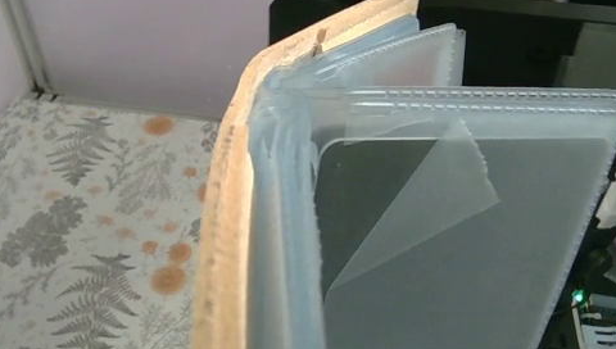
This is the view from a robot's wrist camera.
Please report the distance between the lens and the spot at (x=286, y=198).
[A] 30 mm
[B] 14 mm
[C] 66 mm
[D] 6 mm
C
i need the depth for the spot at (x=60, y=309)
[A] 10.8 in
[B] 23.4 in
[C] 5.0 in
B
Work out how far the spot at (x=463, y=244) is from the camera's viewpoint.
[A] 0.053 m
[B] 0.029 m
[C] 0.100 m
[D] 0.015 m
C
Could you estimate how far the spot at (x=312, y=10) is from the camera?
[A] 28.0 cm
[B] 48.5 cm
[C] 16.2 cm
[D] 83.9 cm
C
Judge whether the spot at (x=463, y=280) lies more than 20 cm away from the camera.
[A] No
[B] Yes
A
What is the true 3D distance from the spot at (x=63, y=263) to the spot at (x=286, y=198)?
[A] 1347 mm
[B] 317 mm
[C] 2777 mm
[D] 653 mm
D
